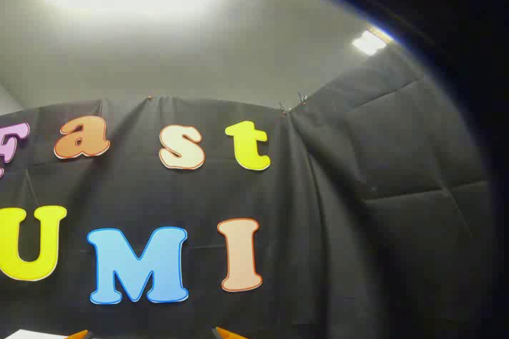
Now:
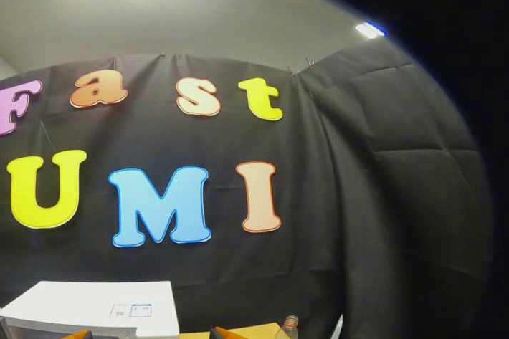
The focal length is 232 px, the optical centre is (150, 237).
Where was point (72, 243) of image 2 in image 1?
[54, 295]
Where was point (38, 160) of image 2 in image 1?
[21, 213]
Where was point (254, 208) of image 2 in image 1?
[235, 268]
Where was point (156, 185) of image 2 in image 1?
[134, 246]
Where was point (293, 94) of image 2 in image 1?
[283, 135]
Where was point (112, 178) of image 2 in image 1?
[91, 237]
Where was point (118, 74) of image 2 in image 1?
[102, 121]
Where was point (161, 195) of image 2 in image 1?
[139, 255]
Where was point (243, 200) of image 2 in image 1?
[223, 259]
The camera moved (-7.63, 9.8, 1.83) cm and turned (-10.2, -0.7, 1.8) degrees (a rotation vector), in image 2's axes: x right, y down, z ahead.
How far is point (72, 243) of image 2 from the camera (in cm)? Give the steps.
Match in image 1: (54, 295)
Lens distortion: too large to triangulate
Estimated depth ≈ 84.1 cm
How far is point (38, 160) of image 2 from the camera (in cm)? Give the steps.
Match in image 1: (21, 213)
Lens distortion: too large to triangulate
Estimated depth ≈ 80.4 cm
